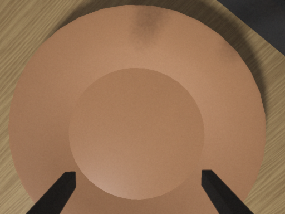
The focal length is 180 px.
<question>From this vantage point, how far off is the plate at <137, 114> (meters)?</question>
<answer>0.200 meters from the camera.</answer>
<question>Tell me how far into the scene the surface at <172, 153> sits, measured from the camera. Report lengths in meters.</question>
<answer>Somewhere near 0.206 meters.</answer>
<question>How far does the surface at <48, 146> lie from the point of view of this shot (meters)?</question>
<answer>Close to 0.202 meters.</answer>
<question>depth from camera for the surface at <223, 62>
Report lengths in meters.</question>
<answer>Depth: 0.177 meters.</answer>
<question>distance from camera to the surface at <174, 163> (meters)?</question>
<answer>Looks like 0.207 meters.</answer>
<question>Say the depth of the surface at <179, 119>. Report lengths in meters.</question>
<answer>I'd say 0.200 meters.</answer>
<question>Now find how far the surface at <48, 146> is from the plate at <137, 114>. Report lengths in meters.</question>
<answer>0.104 meters</answer>
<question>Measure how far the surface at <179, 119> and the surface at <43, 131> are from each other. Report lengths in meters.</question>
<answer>0.148 meters</answer>
